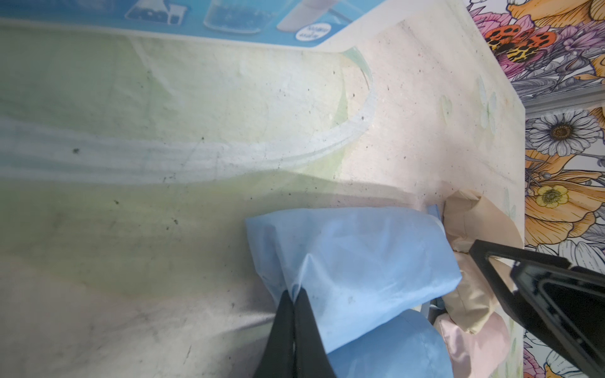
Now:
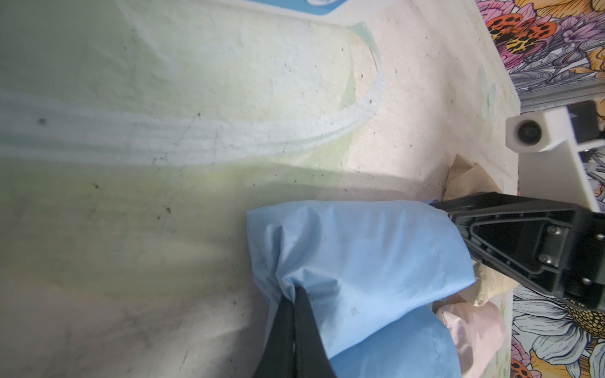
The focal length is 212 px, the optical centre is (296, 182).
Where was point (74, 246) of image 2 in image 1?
[98, 252]
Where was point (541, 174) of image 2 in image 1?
moved
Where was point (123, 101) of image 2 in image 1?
[140, 131]
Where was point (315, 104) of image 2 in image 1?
[308, 123]
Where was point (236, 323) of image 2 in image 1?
[234, 323]
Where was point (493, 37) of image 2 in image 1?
[493, 47]
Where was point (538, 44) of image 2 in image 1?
[540, 53]
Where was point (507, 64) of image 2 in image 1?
[508, 73]
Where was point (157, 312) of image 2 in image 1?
[164, 311]
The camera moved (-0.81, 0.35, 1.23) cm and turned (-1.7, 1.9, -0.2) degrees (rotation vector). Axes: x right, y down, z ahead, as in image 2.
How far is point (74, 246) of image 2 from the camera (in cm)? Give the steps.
Same point in image 1: (98, 252)
Lens distortion: small
Corrected for the turn = (98, 252) rotated by (1.7, -1.9, 0.2) degrees = (86, 247)
Disparity in x = 86 - 74 = 12 px
Pixels from centre = 86 - 296 = -210 px
Depth = (focal length × move right - pixels from centre × move ahead) / disparity = (212 × (-0.81) - (-210) × 1.23) / 12 = (-171.72 - (-258.3)) / 12 = 86.58 / 12 = 7.2 cm
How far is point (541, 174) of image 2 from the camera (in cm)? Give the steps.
Same point in image 1: it moved, so can't triangulate
Depth ≈ 19.4 cm
